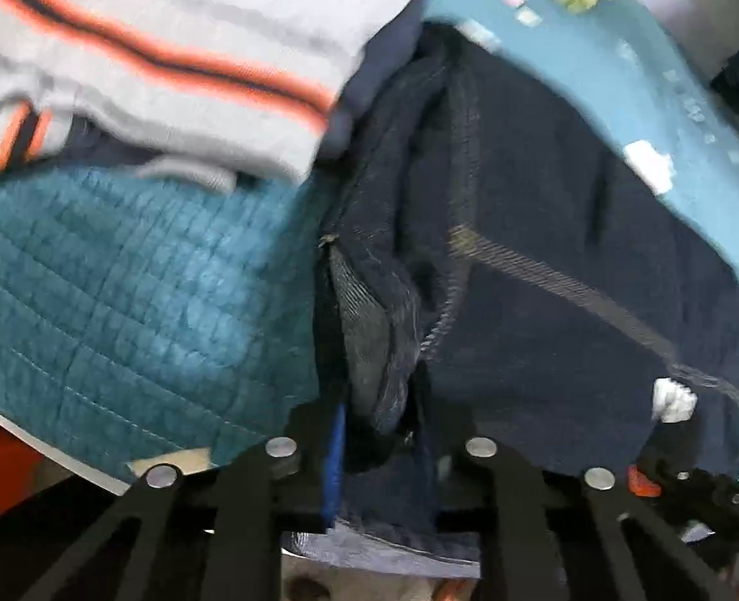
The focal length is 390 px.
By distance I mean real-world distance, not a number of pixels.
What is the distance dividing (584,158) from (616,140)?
0.501 ft

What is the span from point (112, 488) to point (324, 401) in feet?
0.328

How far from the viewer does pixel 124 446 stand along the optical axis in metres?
0.121

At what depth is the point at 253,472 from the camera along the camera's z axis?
0.069m

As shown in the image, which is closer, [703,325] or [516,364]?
[516,364]

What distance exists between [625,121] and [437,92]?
29.5 cm

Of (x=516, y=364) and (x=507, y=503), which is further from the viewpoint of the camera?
(x=516, y=364)

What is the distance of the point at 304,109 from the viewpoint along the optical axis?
5.52 inches

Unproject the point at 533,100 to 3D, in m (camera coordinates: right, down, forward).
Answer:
(0.098, -0.118, 0.199)

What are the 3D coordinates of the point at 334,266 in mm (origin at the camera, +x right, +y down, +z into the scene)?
(-11, -11, 124)

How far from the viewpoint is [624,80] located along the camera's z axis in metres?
0.362

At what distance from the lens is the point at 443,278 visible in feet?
0.483

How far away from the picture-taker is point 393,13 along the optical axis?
0.518 ft

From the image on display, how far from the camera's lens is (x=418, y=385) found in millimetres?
106

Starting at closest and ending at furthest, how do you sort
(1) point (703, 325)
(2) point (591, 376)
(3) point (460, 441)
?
(3) point (460, 441), (2) point (591, 376), (1) point (703, 325)

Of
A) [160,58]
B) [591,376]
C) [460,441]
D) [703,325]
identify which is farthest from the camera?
[703,325]

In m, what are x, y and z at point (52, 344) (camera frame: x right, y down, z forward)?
(-0.125, 0.020, 0.117)

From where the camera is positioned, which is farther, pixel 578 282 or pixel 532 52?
pixel 532 52

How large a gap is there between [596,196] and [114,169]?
0.257 meters

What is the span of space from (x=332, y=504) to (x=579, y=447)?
14.6 cm

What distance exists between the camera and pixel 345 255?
0.406 ft

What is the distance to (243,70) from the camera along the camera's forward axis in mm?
131

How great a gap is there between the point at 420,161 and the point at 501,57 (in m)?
0.114
